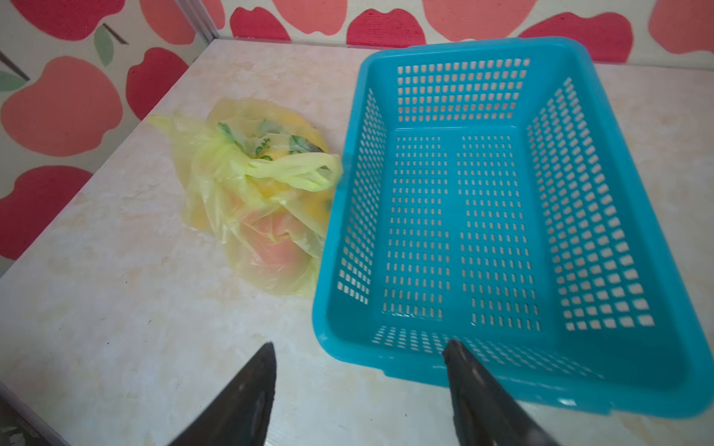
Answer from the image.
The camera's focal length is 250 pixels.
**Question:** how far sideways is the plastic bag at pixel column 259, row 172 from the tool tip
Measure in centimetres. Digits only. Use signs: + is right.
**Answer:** -9.6

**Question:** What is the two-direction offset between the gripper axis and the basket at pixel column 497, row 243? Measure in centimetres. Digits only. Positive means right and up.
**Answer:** +16.9, -7.8

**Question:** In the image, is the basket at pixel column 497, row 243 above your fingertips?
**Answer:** yes

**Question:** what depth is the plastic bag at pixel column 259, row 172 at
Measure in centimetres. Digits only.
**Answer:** 23.8

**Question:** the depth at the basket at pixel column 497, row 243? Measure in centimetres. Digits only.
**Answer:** 30.7

